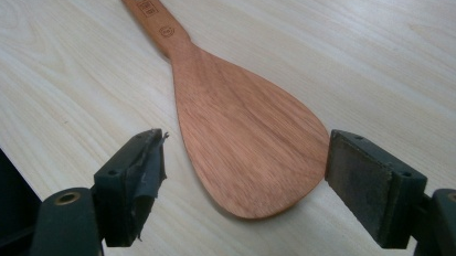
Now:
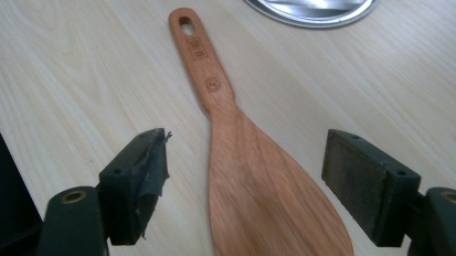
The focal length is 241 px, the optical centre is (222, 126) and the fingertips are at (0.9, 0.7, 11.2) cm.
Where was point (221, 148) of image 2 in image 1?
[184, 80]
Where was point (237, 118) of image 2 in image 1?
[194, 52]
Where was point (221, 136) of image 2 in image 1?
[182, 70]
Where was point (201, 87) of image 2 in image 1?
[156, 36]
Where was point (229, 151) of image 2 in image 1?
[191, 81]
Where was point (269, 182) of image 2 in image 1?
[236, 97]
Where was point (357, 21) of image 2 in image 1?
out of view
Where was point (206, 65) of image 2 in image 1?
[158, 18]
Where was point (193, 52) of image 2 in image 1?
[145, 11]
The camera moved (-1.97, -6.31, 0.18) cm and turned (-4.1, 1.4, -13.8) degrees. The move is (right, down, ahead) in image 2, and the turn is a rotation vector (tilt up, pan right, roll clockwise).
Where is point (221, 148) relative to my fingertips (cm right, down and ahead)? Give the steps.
Same point in image 1: (184, 80)
Lens distortion: small
Corrected for the turn = (184, 80) rotated by (4.1, -1.4, 13.8) degrees = (192, 53)
Shift in y = 53 - 148 = -95 px
Pixels from centre = 53 - 126 = -73 px
Depth = (focal length × move down - pixels from centre × move ahead) / shift = (241 × (-6.31) - (-73) × 0.18) / (-95) = (-1520.71 - (-13.14)) / (-95) = -1507.57 / (-95) = 15.9 cm
Right of the camera = (x - centre x) × depth / focal length = (221 - 222) × 15.9 / 241 = -0.1 cm
Down from the camera = (y - centre y) × depth / focal length = (148 - 126) × 15.9 / 241 = 1.5 cm
From the fingertips = (right, down, depth) - fingertips = (-0.1, 1.5, 15.9) - (0.9, 0.7, 11.2) = (-1.0, 0.8, 4.7) cm
Between the fingers? no
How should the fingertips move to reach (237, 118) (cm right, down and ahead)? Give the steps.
Same point in image 1: (194, 52)
Lens distortion: small
Corrected for the turn = (194, 52) rotated by (4.1, -1.4, 13.8) degrees = (208, 27)
Shift in y = 27 - 118 = -91 px
Pixels from centre = 27 - 126 = -99 px
Depth = (focal length × move down - pixels from centre × move ahead) / shift = (241 × (-6.31) - (-99) × 0.18) / (-91) = (-1520.71 - (-17.82)) / (-91) = -1502.89 / (-91) = 16.5 cm
Right of the camera = (x - centre x) × depth / focal length = (237 - 222) × 16.5 / 241 = 1.0 cm
Down from the camera = (y - centre y) × depth / focal length = (118 - 126) × 16.5 / 241 = -0.5 cm
From the fingertips = (right, down, depth) - fingertips = (1.0, -0.5, 16.5) - (0.9, 0.7, 11.2) = (0.1, -1.2, 5.3) cm
Between the fingers? no
